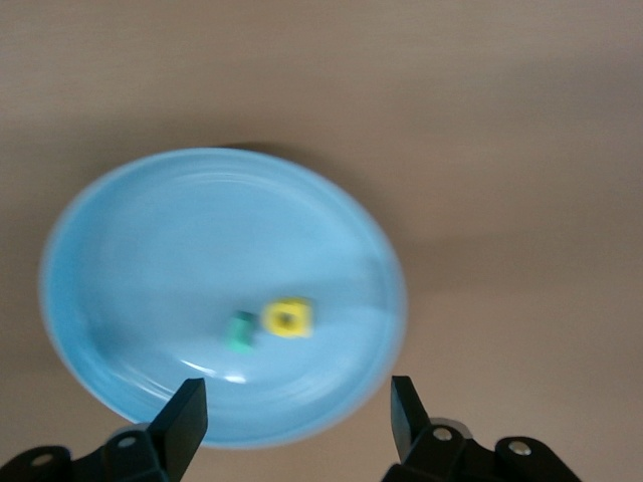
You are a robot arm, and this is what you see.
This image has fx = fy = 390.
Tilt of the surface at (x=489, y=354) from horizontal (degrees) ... 0
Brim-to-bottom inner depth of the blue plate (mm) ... 20
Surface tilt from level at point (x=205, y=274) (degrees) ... 1
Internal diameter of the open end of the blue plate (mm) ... 190
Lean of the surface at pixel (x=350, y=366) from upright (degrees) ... 59
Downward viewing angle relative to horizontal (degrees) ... 68
